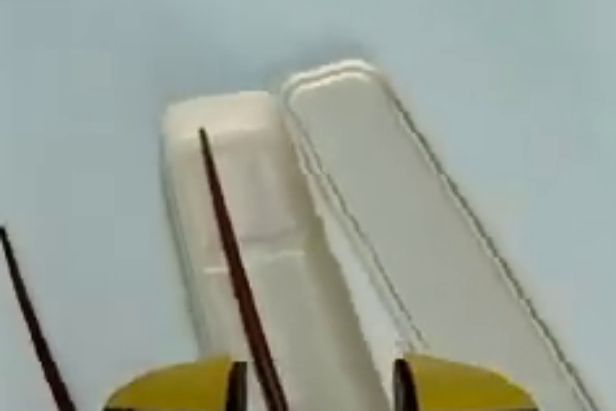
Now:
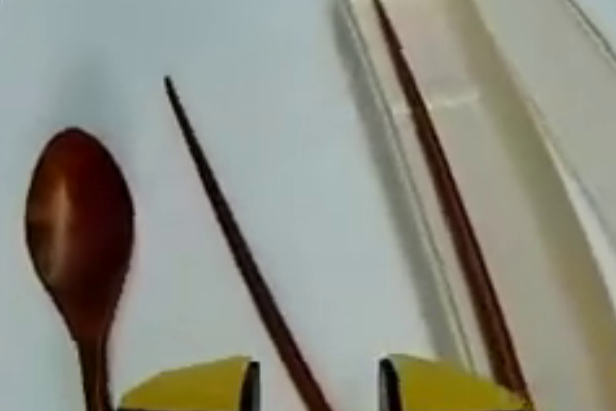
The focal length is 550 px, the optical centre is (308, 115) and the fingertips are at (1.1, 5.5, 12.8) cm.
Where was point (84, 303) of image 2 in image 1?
out of view
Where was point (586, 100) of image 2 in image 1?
[418, 244]
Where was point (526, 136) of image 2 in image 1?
[339, 292]
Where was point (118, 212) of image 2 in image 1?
out of view
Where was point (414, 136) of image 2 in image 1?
[228, 295]
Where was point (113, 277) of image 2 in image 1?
out of view
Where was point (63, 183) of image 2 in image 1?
out of view
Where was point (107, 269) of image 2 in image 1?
out of view
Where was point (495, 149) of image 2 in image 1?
[312, 303]
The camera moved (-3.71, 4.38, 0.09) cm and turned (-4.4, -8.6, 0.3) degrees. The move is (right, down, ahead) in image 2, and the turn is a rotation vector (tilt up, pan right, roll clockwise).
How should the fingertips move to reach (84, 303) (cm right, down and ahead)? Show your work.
In image 1: out of view, so can't triangulate
Estimated depth ~ 15.8 cm
Right of the camera ~ -7.2 cm
Down from the camera ~ 6.0 cm
From the fingertips = (right, down, depth) - fingertips = (-7.2, 6.0, 15.8) - (1.1, 5.5, 12.8) = (-8.3, 0.5, 3.0) cm
If I closed now, would that point be between the fingertips? no
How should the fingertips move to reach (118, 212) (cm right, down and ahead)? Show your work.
In image 1: out of view, so can't triangulate
Estimated depth ~ 17.4 cm
Right of the camera ~ -6.4 cm
Down from the camera ~ 3.2 cm
From the fingertips = (right, down, depth) - fingertips = (-6.4, 3.2, 17.4) - (1.1, 5.5, 12.8) = (-7.5, -2.3, 4.6) cm
If I closed now, would that point be between the fingertips? no
